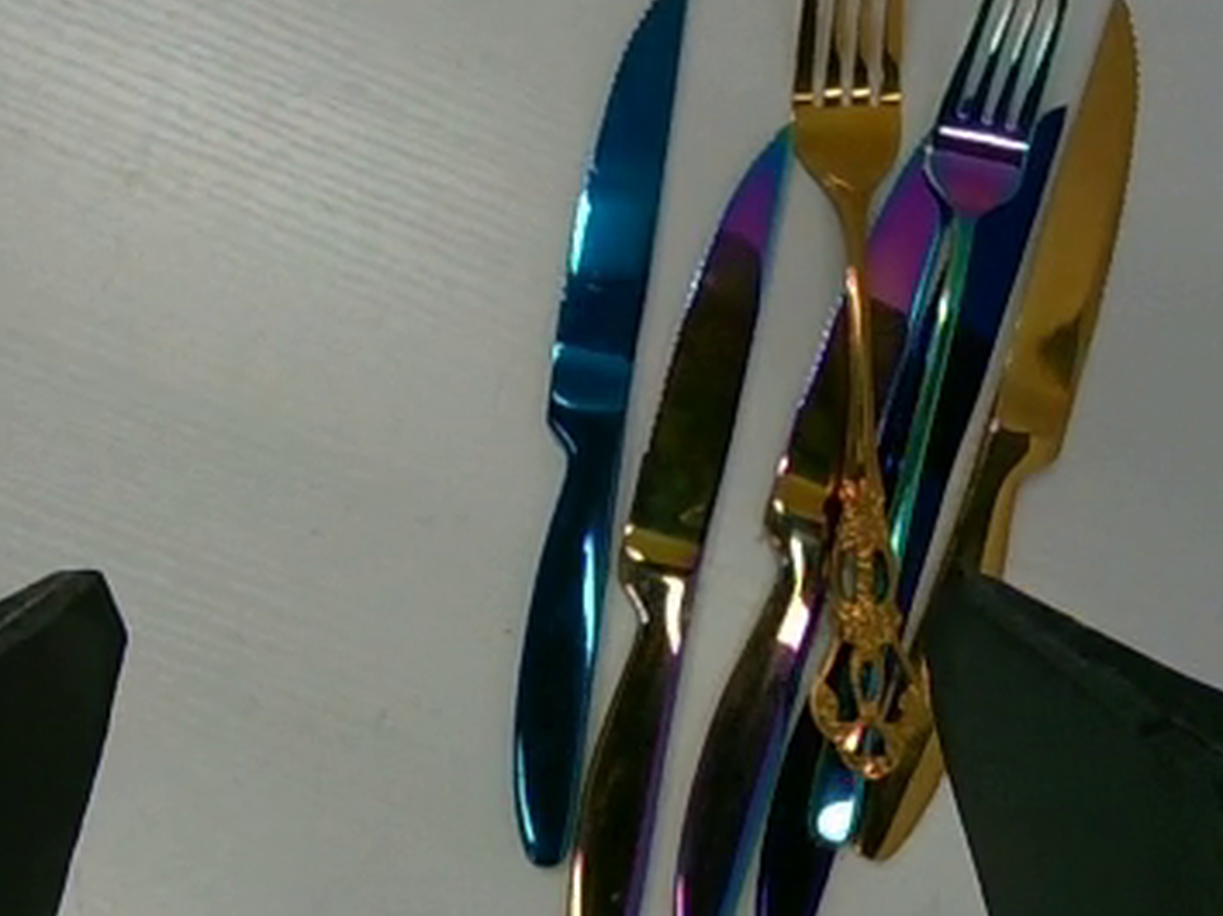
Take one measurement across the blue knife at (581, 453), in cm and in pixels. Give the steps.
Actual size: about 20.1 cm
Edges: (526, 852), (643, 14)
Apparent size = sqrt((643 - 526)^2 + (852 - 14)^2) = 846 px
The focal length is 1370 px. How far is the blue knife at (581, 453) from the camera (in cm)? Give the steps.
Distance = focal length * actual size / apparent size = 1370 * 20.1 / 846 = 32.5 cm
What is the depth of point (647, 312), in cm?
32.6
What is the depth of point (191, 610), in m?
0.319
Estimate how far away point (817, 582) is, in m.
0.316
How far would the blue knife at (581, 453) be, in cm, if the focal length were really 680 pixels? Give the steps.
Distance = focal length * actual size / apparent size = 680 * 20.1 / 846 = 16.2 cm
